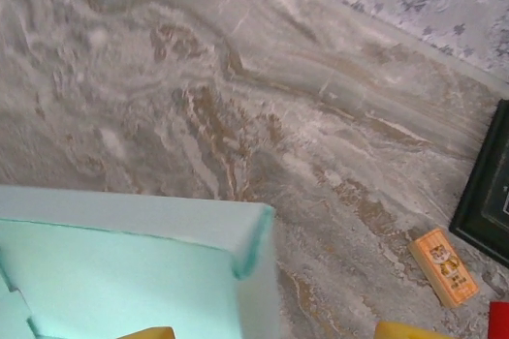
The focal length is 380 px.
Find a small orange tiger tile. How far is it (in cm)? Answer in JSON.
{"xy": [441, 267], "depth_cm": 30.7}
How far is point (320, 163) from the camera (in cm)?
33.8
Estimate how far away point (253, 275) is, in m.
0.118
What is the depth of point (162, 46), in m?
0.353
